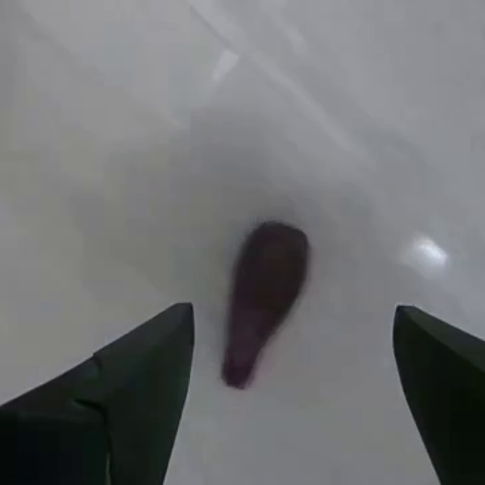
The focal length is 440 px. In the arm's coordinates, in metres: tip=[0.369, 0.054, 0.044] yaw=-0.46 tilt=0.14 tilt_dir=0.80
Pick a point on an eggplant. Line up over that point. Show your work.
Eggplant: at (264, 299)
Spot straight below the gripper: (286, 283)
Error right in the picture ~ -0.006 m
Error up in the picture ~ -0.005 m
Picture right, in the arm's axes = (cos(yaw), sin(yaw)) = (cos(-0.46), sin(-0.46)) = (0.896, -0.444)
Picture up, in the arm's axes = (-sin(yaw), cos(yaw)) = (0.444, 0.896)
Move = error right * picture right + error up * picture up = -0.006 * (0.896, -0.444) + (-0.005) * (0.444, 0.896) = (-0.008, -0.002) m
New position = tip + move = (0.369, 0.054) + (-0.008, -0.002) = (0.361, 0.052) m
Distance to move = sqrt((-0.008)**2 + (-0.002)**2) = 0.008 m
Lined up already (within 0.02 m)? 0.008 < 0.02, so yes
